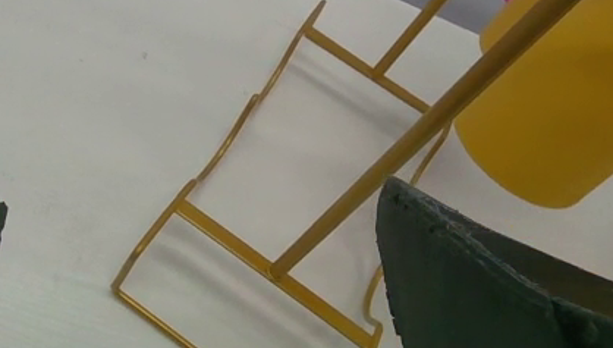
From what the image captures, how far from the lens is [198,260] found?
43.6 centimetres

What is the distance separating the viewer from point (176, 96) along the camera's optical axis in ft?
1.67

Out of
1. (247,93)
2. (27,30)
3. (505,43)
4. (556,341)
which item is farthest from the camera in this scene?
(247,93)

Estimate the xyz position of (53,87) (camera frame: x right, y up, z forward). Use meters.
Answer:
(-0.192, 0.065, 0.457)

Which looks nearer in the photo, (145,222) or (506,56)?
(506,56)

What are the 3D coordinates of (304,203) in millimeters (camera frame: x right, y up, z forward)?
(-4, -22, 507)

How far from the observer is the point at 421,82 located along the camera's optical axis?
0.66m

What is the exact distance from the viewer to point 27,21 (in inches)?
18.93

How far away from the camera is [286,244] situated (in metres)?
0.48

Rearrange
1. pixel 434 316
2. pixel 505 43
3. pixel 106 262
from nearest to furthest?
pixel 434 316, pixel 505 43, pixel 106 262

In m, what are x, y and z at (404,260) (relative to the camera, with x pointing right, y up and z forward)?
(0.019, -0.017, 0.135)

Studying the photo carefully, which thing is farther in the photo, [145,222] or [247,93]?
[247,93]

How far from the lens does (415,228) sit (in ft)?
0.42

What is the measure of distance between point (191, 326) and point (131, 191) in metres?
0.10

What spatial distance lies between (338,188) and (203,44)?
0.17 meters

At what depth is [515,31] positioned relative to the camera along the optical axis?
0.25 m

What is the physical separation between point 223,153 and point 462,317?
1.325 feet

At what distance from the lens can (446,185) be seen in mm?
588

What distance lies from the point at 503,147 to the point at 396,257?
0.21m

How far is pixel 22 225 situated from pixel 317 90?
29.5cm

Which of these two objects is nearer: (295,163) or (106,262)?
(106,262)

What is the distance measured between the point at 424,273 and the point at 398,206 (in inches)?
0.74

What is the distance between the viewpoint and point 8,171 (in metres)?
0.41
